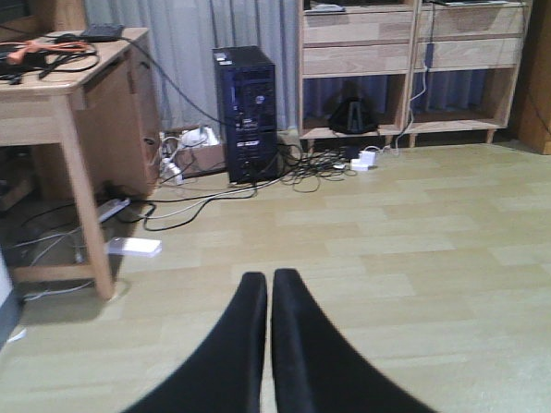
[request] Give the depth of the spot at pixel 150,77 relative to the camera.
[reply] 2.25 m
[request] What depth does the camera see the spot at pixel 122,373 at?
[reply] 1.27 m
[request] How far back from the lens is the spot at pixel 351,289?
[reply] 1.56 m
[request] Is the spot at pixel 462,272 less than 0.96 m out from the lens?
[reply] no
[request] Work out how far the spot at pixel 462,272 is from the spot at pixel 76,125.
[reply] 1.35 m
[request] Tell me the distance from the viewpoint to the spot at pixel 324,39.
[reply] 2.29 m
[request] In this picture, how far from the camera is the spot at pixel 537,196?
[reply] 2.10 m
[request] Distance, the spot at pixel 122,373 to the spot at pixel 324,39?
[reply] 1.78 m
